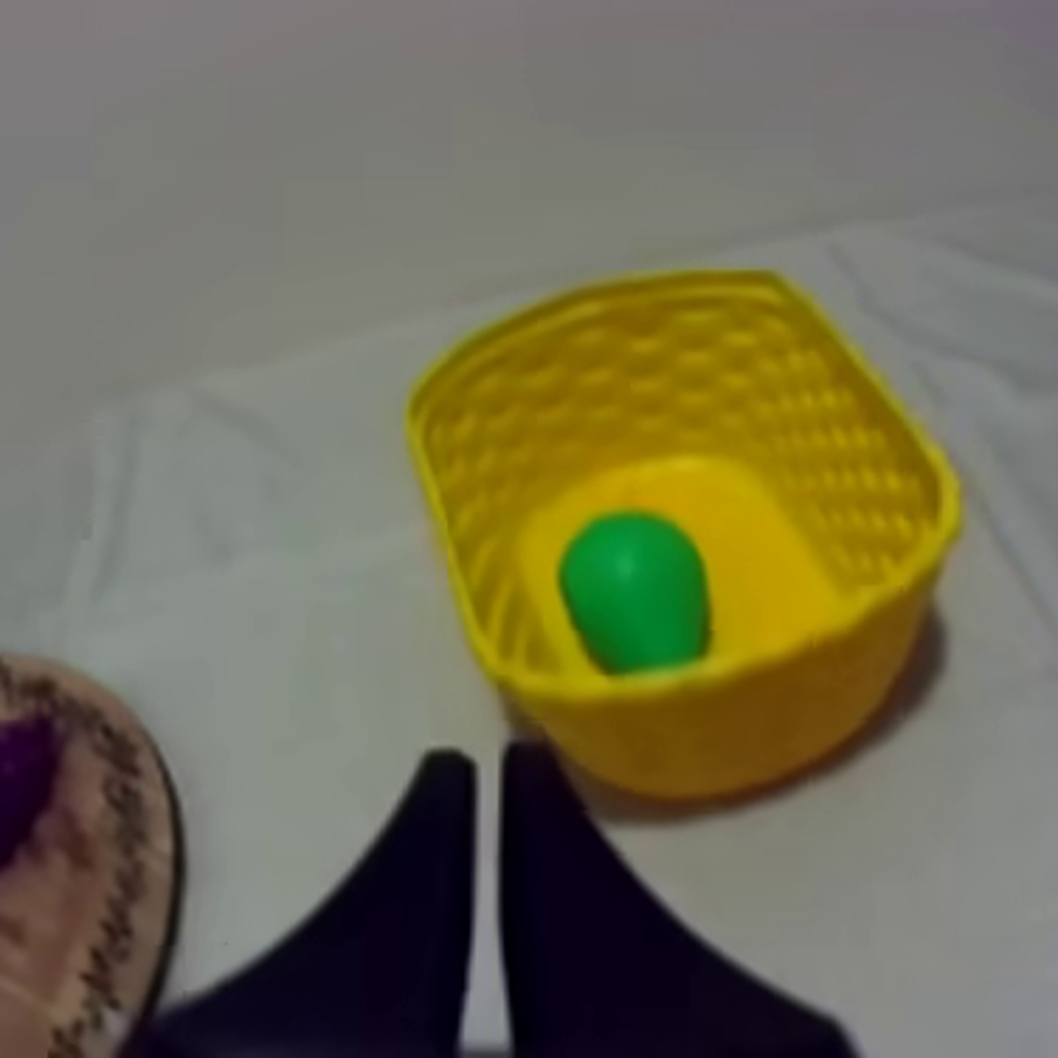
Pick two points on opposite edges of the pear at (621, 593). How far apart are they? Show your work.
Physical size ≈ 5.6 cm
Opposite edges: (563, 601), (705, 583)
Size in pixels = sqrt((705 - 563)^2 + (601 - 583)^2) = 143 px
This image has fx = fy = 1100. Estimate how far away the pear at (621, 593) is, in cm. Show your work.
Distance = focal length * physical size / size in pixels = 1100 * 5.6 / 143 = 43.1 cm
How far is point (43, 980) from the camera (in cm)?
38.8
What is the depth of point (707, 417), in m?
0.518
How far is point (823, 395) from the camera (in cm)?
45.6
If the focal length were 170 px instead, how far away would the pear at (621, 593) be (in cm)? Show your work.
Distance = focal length * physical size / size in pixels = 170 * 5.6 / 143 = 6.7 cm
